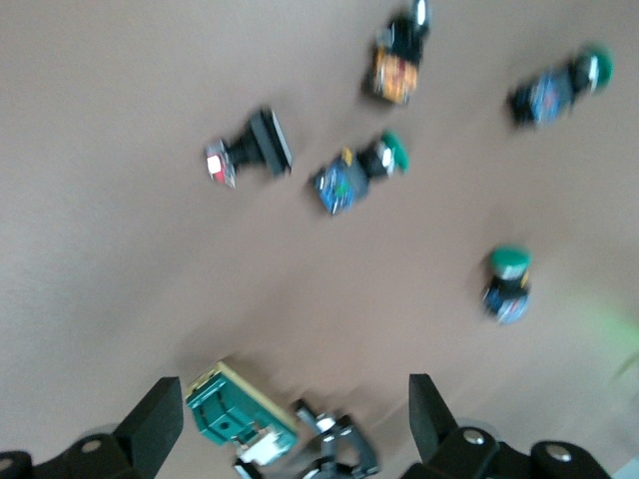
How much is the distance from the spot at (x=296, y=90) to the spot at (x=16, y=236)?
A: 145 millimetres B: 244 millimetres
B

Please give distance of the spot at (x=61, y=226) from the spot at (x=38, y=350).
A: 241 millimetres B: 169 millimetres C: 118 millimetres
C

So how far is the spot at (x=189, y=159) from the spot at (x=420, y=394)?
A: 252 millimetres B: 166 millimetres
A

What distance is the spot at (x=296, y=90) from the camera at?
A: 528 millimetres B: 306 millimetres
B

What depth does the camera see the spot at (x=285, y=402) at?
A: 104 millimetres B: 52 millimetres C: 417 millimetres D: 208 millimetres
C

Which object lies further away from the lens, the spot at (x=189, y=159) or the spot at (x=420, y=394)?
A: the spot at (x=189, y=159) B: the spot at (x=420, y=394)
A

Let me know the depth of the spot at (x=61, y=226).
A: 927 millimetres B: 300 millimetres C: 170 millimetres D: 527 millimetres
B

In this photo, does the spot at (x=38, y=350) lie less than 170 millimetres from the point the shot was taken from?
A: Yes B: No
B

